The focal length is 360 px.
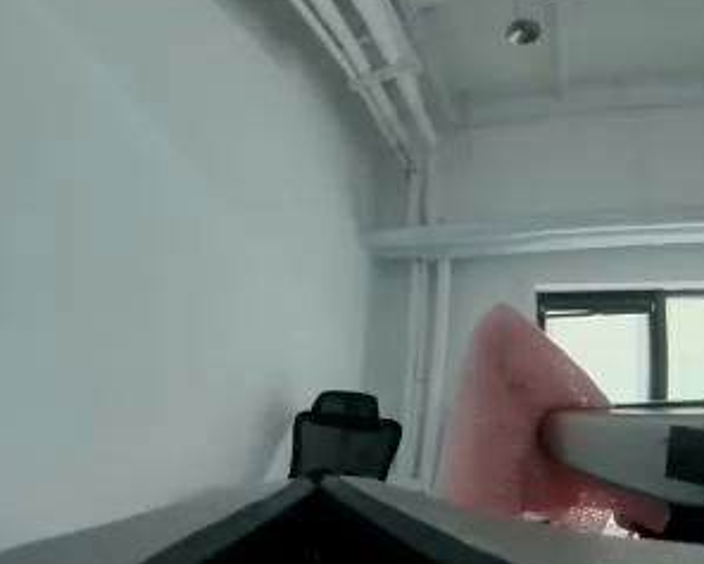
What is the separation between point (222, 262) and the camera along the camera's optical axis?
1.352 metres

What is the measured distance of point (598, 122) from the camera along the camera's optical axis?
2257 mm

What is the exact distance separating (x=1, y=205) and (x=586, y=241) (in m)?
2.682

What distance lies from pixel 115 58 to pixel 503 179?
235.7cm

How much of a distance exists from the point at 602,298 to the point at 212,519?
2965 mm

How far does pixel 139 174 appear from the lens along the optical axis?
102.6 centimetres

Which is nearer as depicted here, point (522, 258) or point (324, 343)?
point (324, 343)

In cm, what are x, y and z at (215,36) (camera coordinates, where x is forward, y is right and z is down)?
(132.1, -56.9, -107.1)

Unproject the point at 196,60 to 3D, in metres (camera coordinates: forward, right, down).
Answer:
(1.234, -0.604, -0.895)

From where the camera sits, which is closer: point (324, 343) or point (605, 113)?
point (324, 343)

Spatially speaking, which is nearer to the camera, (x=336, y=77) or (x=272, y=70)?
(x=272, y=70)

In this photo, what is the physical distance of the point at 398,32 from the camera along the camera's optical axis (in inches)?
66.04

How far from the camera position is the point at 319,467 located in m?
1.531

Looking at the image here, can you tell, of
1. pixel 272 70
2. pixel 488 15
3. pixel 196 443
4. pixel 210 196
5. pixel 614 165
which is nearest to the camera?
pixel 196 443

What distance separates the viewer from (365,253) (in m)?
2.540

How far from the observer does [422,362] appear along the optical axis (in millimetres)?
2430

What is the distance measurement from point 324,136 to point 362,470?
184.8cm

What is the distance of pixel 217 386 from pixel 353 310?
1.200 meters

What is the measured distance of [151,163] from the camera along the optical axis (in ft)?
3.501

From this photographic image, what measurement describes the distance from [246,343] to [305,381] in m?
0.509

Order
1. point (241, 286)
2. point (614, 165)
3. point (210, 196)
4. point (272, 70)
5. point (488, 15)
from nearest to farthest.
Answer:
1. point (210, 196)
2. point (241, 286)
3. point (272, 70)
4. point (488, 15)
5. point (614, 165)

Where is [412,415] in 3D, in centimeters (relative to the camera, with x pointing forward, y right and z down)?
(235.5, 42.3, 90.6)

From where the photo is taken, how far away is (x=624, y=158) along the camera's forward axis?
6.989 ft
